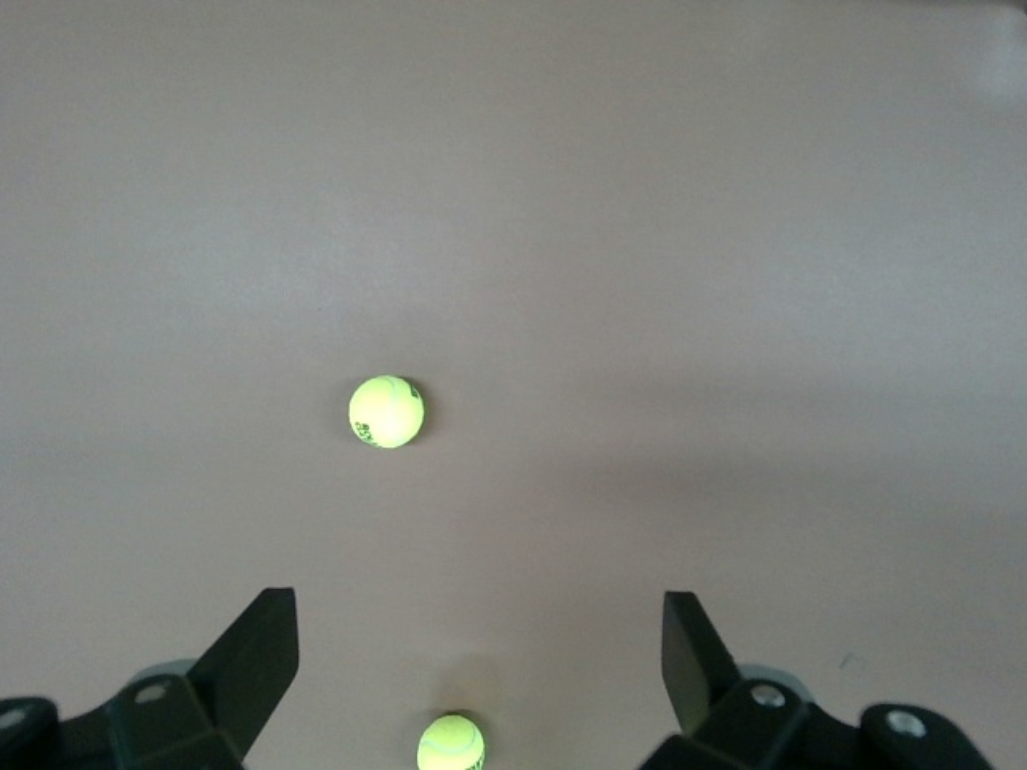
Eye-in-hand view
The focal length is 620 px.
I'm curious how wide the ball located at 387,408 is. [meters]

approximately 0.067 meters

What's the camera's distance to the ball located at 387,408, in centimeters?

approximately 56.3 centimeters

